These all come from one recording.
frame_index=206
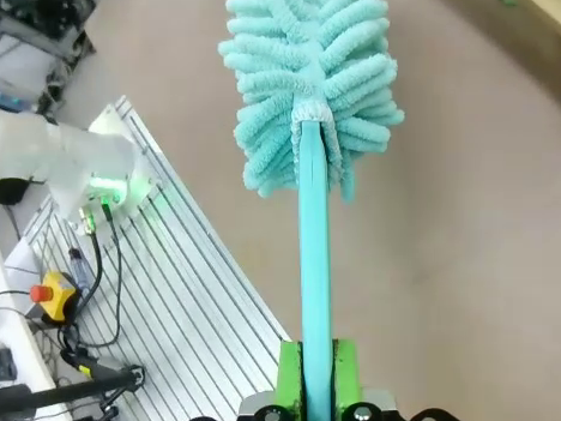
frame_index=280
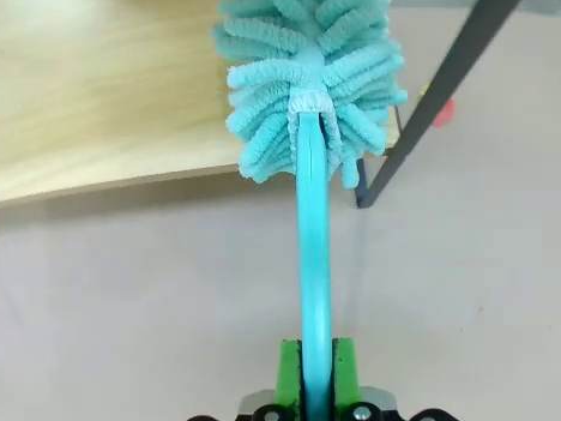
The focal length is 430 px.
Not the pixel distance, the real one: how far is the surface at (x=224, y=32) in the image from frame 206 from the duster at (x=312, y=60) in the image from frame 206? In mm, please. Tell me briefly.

Around 509 mm.

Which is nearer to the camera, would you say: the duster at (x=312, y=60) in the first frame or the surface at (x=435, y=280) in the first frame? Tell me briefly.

the duster at (x=312, y=60) in the first frame

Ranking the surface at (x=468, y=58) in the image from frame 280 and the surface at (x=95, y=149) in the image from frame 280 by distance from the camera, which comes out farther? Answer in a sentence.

The surface at (x=95, y=149) in the image from frame 280 is further.

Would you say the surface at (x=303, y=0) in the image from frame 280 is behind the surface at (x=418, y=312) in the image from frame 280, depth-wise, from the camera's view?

no

